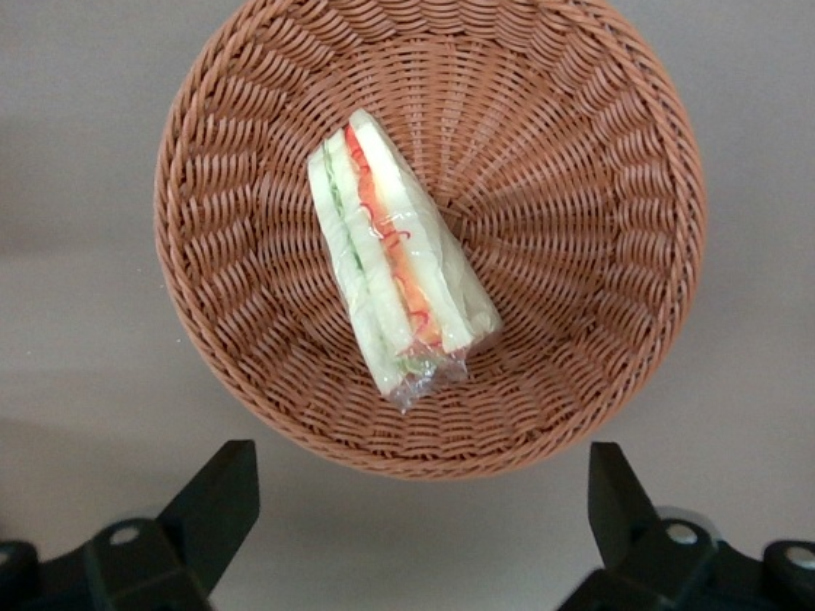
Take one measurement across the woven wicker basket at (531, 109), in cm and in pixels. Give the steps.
Real span ≈ 28.6 cm
Opposite edges: (156, 207), (703, 207)
Span in pixels = 703 - 156 = 547 px
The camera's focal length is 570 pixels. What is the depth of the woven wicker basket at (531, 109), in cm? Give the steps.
Depth = focal length × real span / span in pixels = 570 × 28.6 / 547 = 29.8 cm
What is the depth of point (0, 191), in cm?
35.0
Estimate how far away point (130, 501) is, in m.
0.41
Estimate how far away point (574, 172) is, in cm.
32.9
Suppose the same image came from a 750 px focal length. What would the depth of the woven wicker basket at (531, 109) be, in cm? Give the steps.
Depth = focal length × real span / span in pixels = 750 × 28.6 / 547 = 39.2 cm
